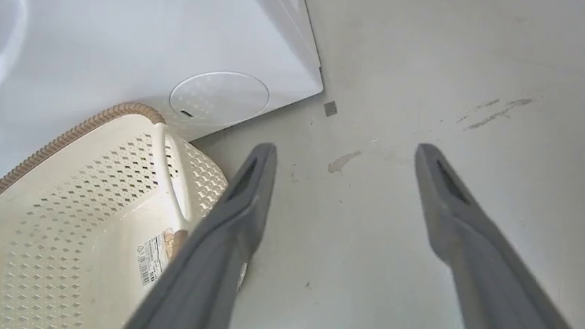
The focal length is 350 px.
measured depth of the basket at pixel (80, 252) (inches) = 21.1
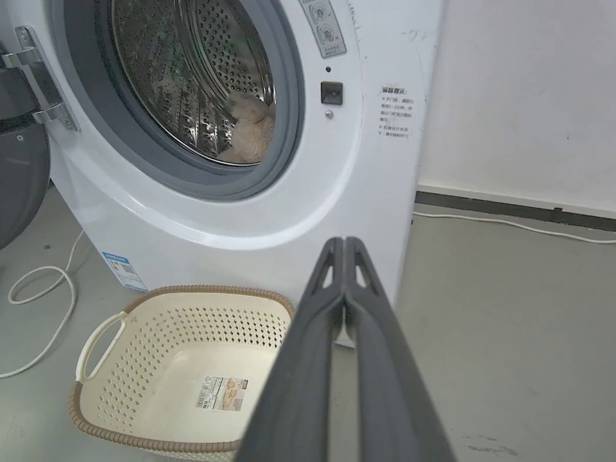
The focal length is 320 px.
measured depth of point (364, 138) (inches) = 12.2
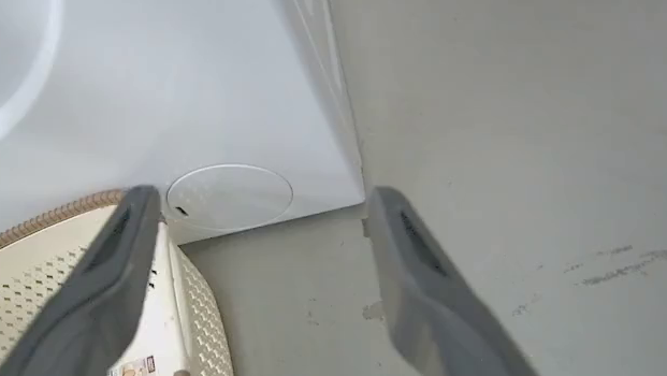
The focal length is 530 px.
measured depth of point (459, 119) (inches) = 22.0
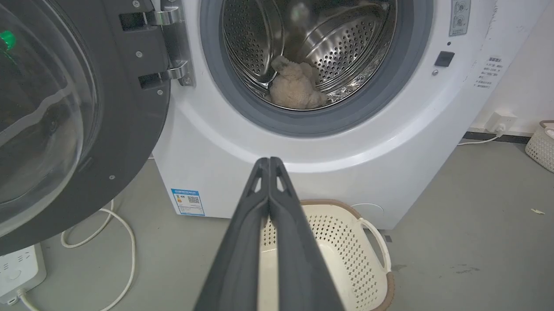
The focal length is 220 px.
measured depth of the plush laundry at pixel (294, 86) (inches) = 20.8
